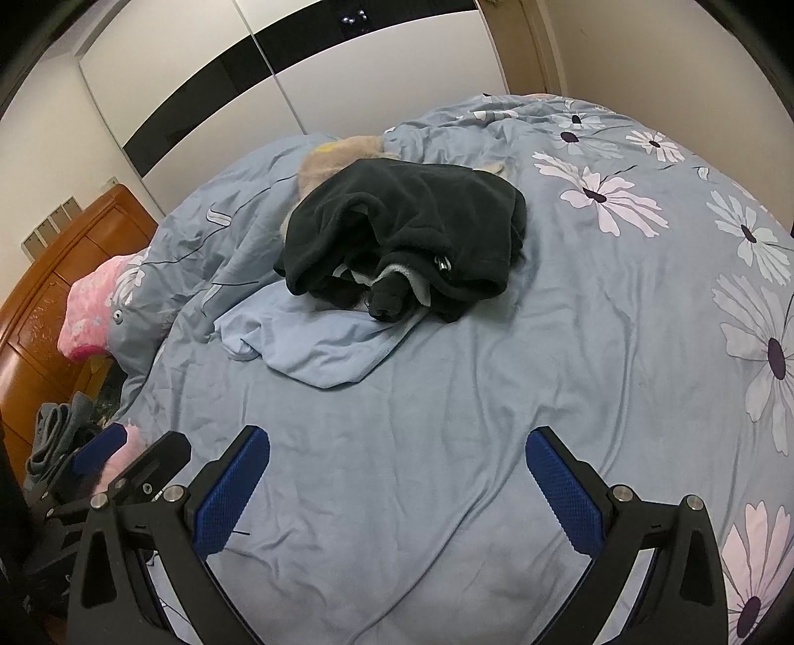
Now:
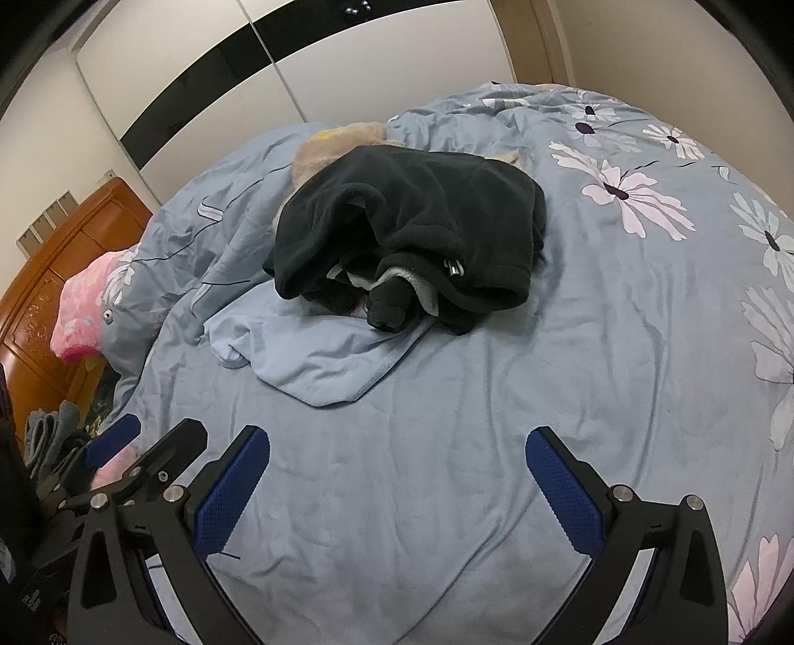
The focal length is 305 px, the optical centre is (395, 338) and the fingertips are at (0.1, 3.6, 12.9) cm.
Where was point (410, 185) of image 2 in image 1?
[405, 194]
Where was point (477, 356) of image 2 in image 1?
[464, 340]
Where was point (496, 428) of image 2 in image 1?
[482, 401]
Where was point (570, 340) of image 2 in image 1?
[546, 325]
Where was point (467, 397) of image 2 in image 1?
[457, 376]
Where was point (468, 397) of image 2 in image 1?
[457, 376]
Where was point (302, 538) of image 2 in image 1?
[309, 510]
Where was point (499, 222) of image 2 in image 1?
[483, 224]
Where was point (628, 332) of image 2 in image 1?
[601, 318]
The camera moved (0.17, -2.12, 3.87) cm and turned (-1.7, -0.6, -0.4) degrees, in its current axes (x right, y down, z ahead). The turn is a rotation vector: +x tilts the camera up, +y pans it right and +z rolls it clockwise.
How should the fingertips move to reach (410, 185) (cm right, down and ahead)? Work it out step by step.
Match in image 1: (405, 194)
Lens distortion: small
With the camera's turn undone = (405, 194) rotated by (1.7, 0.6, 0.4) degrees = (409, 183)
Disparity in y = 183 - 185 = -2 px, too small to triangulate
Depth ≈ 24.5 cm
Right of the camera ≈ 1.3 cm
Down from the camera ≈ -13.6 cm
Offset = (right, down, depth) - fingertips = (1.3, -13.6, 24.5) - (0.1, 3.6, 12.9) = (1.2, -17.2, 11.6) cm
Between the fingers? no
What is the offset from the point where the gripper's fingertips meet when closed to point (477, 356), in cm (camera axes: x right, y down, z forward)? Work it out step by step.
Match in image 1: (464, 340)
Lens distortion: small
With the camera's turn undone = (464, 340) rotated by (1.7, 0.6, 0.4) degrees = (467, 331)
Disparity in y = 331 - 356 = -25 px
Pixels from centre = 331 - 338 = -7 px
Depth = (focal length * move down - pixels from centre * move ahead) / disparity = (305 * (-2.12) - (-7) * 3.87) / (-25) = (-646.6 - (-27.09)) / (-25) = -619.51 / (-25) = 24.8 cm
Right of the camera = (x - centre x) * depth / focal length = (477 - 395) * 24.8 / 305 = 6.7 cm
Down from the camera = (y - centre y) * depth / focal length = (356 - 338) * 24.8 / 305 = 1.5 cm
Offset = (right, down, depth) - fingertips = (6.7, 1.5, 24.8) - (0.1, 3.6, 12.9) = (6.6, -2.1, 11.9) cm
Between the fingers? no
